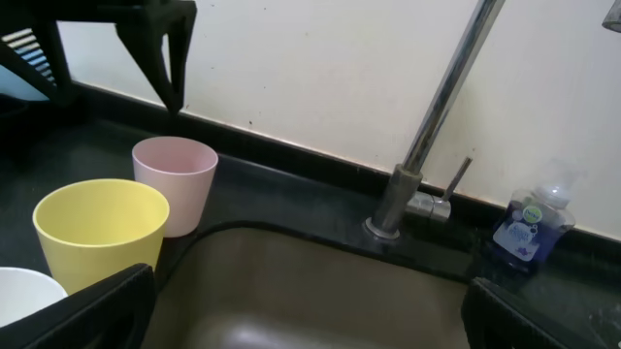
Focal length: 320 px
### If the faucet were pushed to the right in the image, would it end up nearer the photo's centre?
no

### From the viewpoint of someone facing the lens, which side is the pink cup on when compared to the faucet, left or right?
right

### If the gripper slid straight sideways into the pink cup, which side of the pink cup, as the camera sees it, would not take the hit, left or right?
left

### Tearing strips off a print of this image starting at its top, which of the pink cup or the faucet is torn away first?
the faucet

